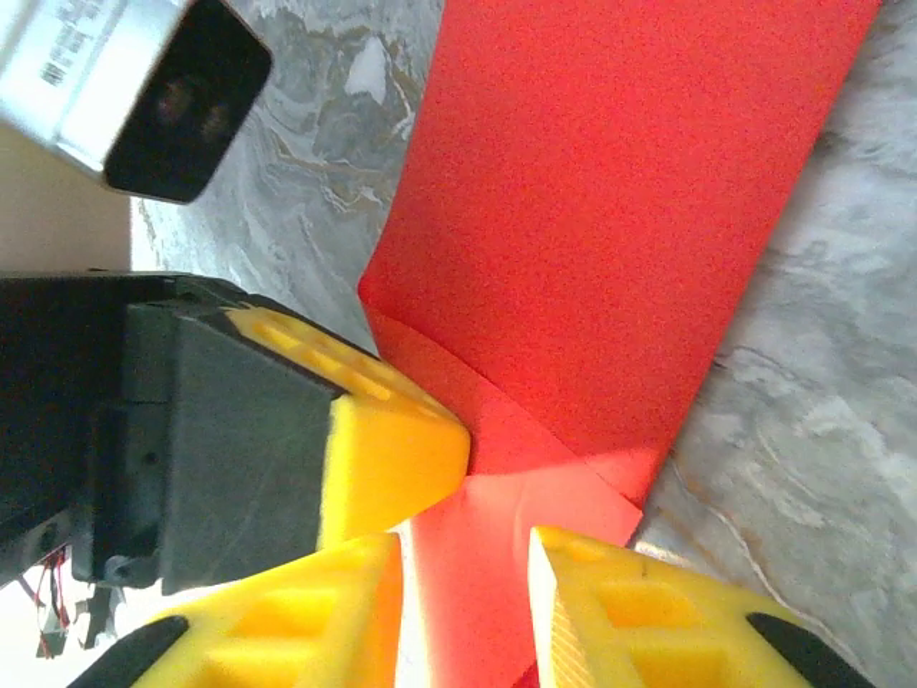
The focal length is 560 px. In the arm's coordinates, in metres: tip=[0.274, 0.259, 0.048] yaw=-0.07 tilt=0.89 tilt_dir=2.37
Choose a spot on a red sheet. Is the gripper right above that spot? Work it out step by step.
Red sheet: at (609, 151)
Going straight down, the gripper lands at: (572, 522)
Gap right in the image ~ 0.014 m
Gap up in the image ~ 0.075 m
Image right, in the arm's axes = (cos(yaw), sin(yaw)) = (cos(-0.07), sin(-0.07)) = (0.998, -0.070)
Image up, in the arm's axes = (-sin(yaw), cos(yaw)) = (0.070, 0.998)
Move = gap right * image right + gap up * image up = 0.014 * (0.998, -0.070) + 0.075 * (0.070, 0.998) = (0.019, 0.074) m
New position = tip + move = (0.274, 0.259) + (0.019, 0.074) = (0.293, 0.333) m
Distance to move = sqrt(0.019**2 + 0.074**2) = 0.076 m
Lined up (within 0.02 m)? 0.076 >= 0.02, so no
